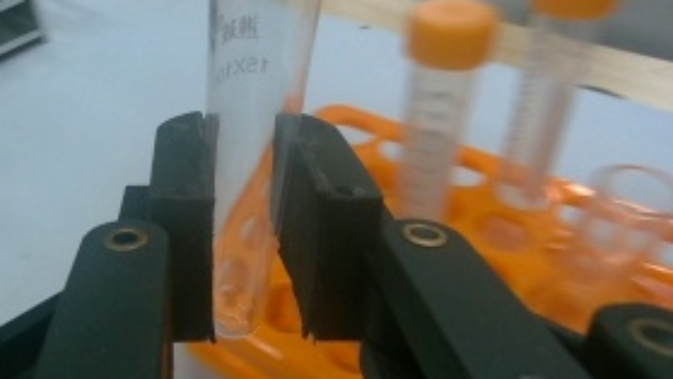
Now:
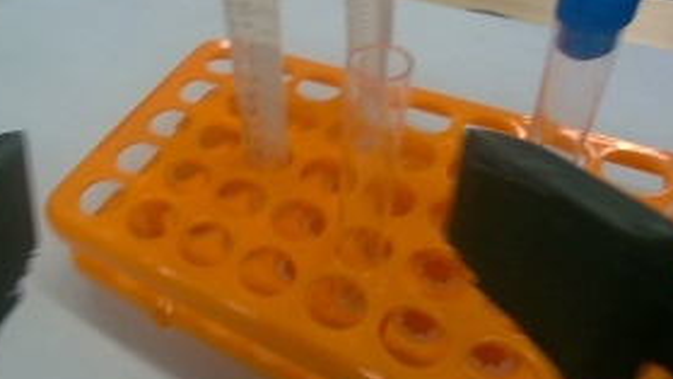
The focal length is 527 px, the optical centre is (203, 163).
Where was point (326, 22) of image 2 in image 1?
hidden
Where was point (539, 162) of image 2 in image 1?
on the gripper
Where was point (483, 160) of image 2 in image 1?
on the gripper
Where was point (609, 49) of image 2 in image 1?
out of view
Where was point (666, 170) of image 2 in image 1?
out of view
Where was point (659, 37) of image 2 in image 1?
out of view
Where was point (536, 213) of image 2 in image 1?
on the gripper
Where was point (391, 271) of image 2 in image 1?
out of view
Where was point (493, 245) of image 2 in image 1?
on the gripper
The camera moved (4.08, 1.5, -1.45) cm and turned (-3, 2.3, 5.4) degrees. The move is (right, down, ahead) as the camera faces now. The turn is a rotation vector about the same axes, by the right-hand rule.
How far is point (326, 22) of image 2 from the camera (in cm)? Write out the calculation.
In image 1: hidden, so can't triangulate
Depth by eye ≈ 34.1 cm
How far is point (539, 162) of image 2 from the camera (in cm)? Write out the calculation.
In image 1: it moves with the camera, so can't triangulate
Depth by eye ≈ 7.8 cm
